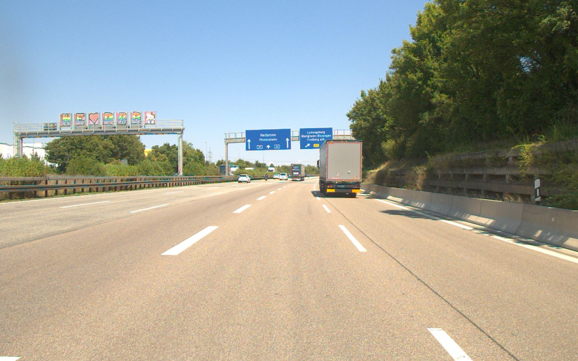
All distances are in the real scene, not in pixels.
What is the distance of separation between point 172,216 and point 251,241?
7.58m

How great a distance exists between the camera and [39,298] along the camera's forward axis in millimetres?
6812

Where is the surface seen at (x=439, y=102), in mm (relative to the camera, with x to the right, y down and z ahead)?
(9826, -4846, 35781)

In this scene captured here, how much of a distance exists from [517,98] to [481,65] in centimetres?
364

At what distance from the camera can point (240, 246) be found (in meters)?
12.0

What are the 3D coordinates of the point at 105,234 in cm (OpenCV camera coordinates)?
(-459, 129, 1373)

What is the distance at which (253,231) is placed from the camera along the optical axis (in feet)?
50.2

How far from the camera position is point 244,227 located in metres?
16.3

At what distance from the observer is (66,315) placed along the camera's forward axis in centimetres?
601

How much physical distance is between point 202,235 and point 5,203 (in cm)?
1684

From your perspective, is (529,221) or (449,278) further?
(529,221)

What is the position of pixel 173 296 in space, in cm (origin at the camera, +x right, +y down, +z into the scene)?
(-147, 140, 701)

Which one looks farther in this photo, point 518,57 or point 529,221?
point 518,57

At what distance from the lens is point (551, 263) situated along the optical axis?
10.1 m

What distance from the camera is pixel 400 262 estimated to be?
397 inches

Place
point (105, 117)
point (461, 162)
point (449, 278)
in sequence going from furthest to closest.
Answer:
1. point (105, 117)
2. point (461, 162)
3. point (449, 278)

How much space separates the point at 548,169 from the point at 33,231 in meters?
14.4

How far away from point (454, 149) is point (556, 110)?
359 inches

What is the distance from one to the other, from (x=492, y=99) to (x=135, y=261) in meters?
22.0

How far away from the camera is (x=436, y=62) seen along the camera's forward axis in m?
34.9

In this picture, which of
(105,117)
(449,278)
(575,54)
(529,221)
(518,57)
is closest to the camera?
(449,278)

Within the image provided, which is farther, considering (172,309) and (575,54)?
(575,54)

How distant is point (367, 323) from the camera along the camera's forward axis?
5815 millimetres
